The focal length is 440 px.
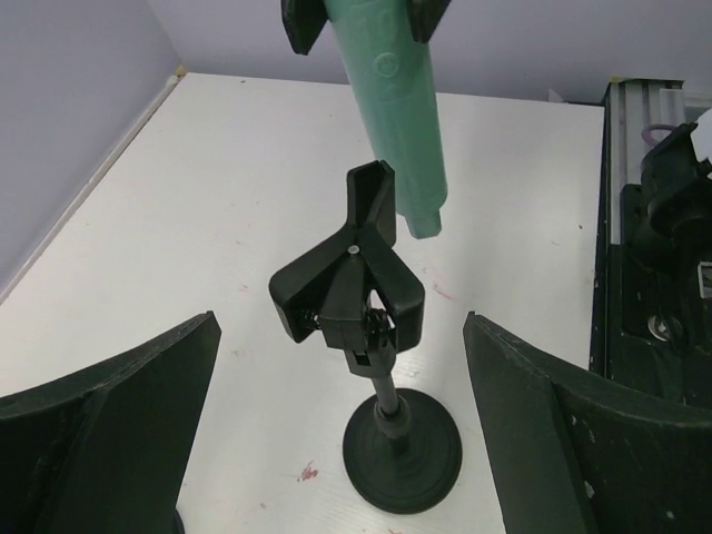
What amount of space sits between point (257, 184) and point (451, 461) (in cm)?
43.6

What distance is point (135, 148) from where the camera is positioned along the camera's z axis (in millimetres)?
700

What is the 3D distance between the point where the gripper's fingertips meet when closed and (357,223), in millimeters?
38

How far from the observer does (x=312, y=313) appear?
149mm

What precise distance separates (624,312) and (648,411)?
432 mm

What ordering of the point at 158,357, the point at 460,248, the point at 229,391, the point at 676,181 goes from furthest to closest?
the point at 460,248, the point at 229,391, the point at 676,181, the point at 158,357

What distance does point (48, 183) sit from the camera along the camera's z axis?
62.1 cm

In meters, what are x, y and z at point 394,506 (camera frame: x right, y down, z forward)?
(0.031, 0.203, 0.373)

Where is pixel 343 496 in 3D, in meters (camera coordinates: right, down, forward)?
(-0.014, 0.203, 0.391)

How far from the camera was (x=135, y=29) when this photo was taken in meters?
0.714

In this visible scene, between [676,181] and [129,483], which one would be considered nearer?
[129,483]

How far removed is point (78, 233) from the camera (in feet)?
2.015

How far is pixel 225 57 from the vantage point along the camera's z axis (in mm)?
782

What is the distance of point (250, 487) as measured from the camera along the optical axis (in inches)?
15.97

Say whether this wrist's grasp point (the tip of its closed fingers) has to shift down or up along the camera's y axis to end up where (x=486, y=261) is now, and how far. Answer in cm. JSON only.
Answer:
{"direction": "up", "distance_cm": 3.0}

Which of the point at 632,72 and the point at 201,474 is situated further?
the point at 632,72

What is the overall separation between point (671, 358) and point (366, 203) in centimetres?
40.2

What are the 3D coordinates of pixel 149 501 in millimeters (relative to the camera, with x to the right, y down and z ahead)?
(-50, 54, 102)

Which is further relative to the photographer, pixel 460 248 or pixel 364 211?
pixel 460 248

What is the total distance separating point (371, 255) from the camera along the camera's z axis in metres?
0.148

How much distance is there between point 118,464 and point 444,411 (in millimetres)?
357

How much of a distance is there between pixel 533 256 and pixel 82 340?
21.25 inches

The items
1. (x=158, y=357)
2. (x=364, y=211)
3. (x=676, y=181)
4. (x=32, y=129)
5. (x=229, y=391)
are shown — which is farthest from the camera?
(x=32, y=129)

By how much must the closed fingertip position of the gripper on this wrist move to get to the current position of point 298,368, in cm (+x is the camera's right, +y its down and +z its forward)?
(-5.8, 8.4, 31.3)

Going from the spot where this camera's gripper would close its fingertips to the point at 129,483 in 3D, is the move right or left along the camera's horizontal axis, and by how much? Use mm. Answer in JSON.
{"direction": "left", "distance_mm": 43}

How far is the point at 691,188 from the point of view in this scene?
349 mm

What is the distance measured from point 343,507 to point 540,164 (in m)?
0.467
